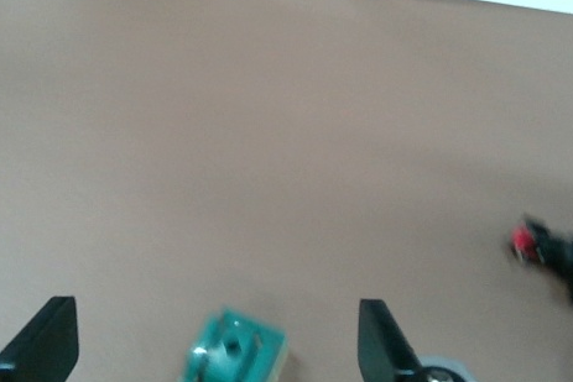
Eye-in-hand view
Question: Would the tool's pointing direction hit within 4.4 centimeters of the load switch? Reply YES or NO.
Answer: NO

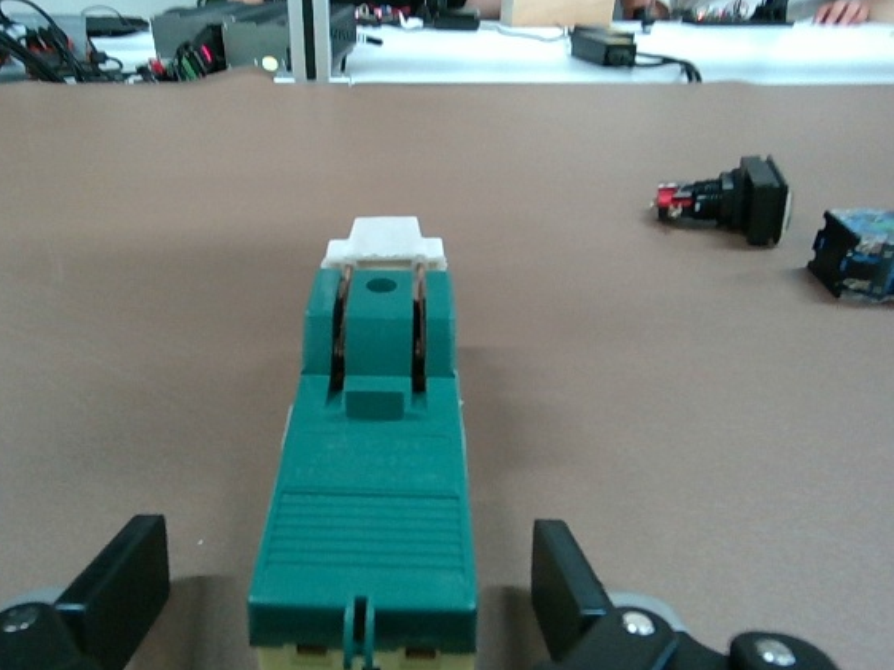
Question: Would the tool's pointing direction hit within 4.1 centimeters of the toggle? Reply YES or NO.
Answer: NO

